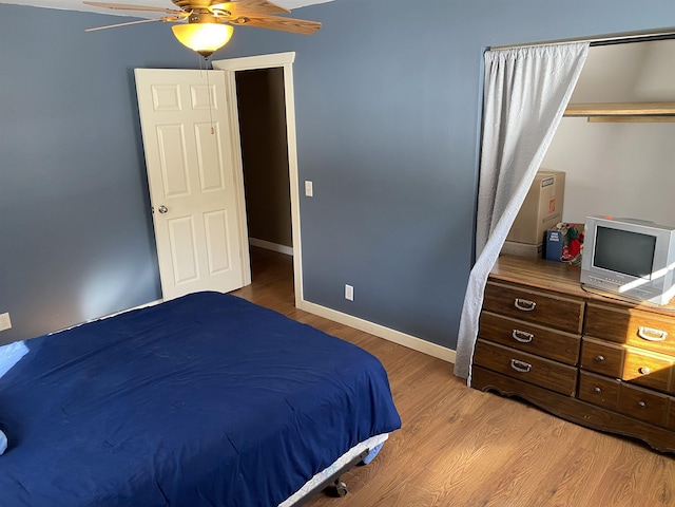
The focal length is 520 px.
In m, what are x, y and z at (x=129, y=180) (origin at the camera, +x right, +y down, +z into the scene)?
(-1.66, -0.59, 4.12)

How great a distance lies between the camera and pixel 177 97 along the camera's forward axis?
410 centimetres

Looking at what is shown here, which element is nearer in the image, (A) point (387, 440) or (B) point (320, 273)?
(A) point (387, 440)

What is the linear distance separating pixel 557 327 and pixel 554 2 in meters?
1.66

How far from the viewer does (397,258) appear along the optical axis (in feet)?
11.9

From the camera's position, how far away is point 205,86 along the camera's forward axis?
167 inches

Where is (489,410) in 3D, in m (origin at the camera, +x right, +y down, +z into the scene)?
(0.88, 0.90, 2.96)

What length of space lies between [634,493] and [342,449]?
1346 millimetres

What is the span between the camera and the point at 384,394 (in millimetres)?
2367

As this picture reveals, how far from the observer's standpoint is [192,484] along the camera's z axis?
1.69 m

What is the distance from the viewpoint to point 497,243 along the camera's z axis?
291 centimetres

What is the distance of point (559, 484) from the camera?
2.39 metres

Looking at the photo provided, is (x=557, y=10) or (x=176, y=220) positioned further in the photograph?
(x=176, y=220)

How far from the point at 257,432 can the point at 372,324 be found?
6.96 feet

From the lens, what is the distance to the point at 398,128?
337cm

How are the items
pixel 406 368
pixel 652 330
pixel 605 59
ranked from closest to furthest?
pixel 652 330
pixel 605 59
pixel 406 368

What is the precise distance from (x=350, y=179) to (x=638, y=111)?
185 centimetres

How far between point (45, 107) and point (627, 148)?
3748 millimetres

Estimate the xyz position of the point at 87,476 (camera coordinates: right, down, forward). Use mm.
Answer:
(-792, 706, 1632)

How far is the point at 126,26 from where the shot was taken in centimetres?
381

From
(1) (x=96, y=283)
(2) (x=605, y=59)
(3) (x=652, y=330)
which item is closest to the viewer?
(3) (x=652, y=330)

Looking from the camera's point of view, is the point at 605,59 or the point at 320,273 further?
the point at 320,273

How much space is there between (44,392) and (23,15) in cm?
263
